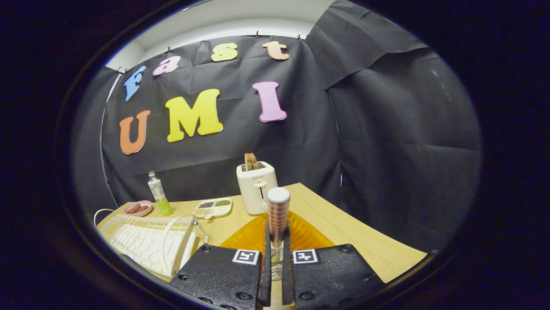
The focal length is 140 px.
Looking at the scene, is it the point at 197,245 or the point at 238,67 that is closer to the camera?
the point at 197,245

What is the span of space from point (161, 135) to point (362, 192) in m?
1.231

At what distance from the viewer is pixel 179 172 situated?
1.993 ft

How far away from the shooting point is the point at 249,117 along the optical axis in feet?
2.361

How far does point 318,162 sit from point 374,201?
445 millimetres

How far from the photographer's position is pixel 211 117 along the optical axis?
660 mm

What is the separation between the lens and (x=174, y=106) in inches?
22.69

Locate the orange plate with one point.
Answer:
[307,234]

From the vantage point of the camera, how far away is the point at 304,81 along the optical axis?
0.805 meters

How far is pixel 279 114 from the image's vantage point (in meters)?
0.765

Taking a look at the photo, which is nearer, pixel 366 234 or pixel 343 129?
pixel 366 234

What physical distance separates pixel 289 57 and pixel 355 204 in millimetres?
1292

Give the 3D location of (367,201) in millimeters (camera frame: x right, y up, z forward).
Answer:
(515, -284, 646)

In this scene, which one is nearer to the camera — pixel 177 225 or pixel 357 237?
pixel 357 237

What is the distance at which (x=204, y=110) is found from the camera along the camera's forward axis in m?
0.644

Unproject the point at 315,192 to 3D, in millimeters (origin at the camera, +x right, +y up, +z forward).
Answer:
(237, -249, 852)

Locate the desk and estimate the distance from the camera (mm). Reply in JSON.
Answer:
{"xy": [365, 241], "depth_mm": 195}

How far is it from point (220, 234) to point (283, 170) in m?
0.546

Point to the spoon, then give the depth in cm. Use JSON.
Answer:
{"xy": [278, 215], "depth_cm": 8.5}

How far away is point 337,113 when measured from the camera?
0.789m
